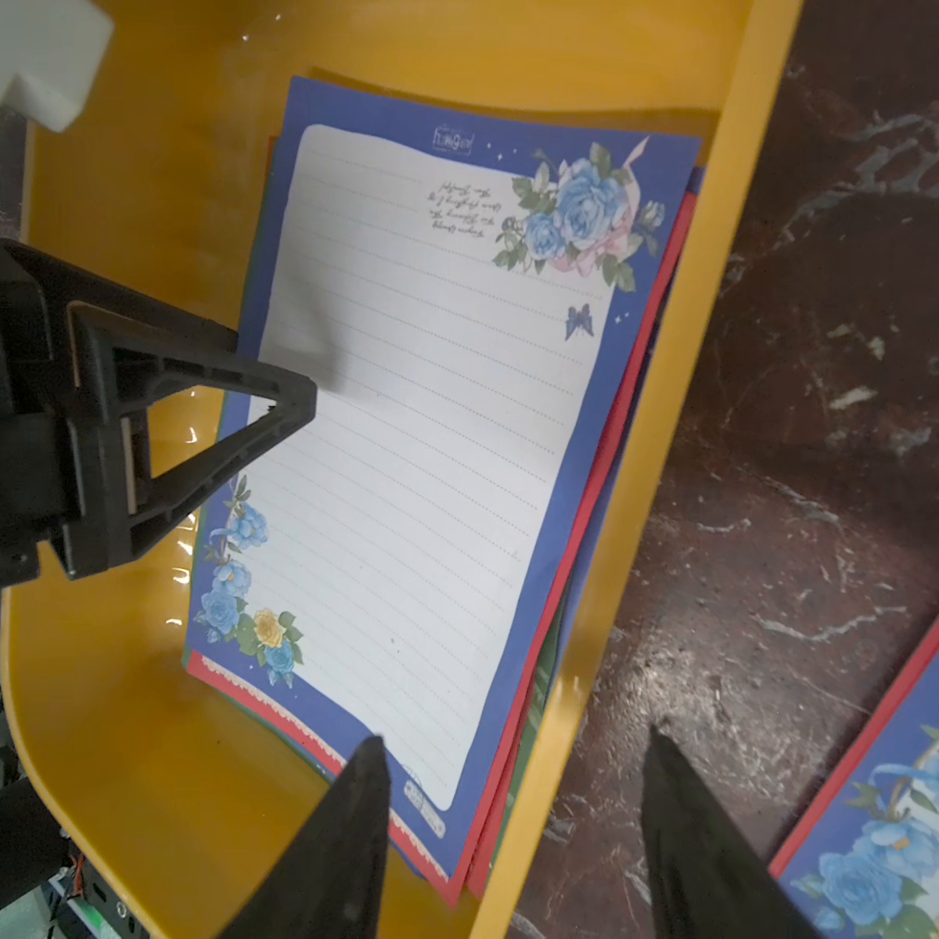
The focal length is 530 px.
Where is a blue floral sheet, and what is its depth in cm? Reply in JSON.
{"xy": [423, 405], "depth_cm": 19.8}
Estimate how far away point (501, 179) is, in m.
0.176
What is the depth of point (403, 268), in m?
0.197
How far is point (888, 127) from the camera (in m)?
0.140
